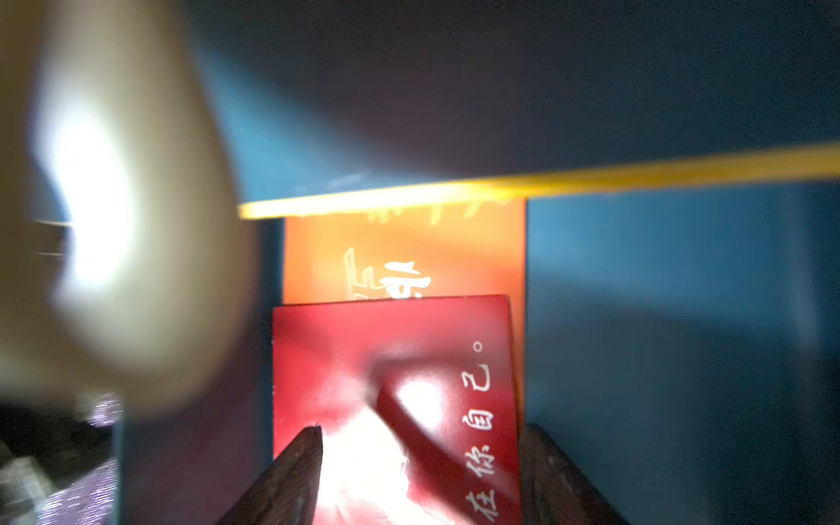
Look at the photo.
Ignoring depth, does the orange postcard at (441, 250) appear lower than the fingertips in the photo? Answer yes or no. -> no
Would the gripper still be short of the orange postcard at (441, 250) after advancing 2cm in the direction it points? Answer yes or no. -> yes
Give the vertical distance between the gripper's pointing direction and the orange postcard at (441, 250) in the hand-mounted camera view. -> 4.7cm up
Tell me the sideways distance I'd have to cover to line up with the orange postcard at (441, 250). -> 0.8cm right
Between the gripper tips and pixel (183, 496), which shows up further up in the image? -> the gripper tips
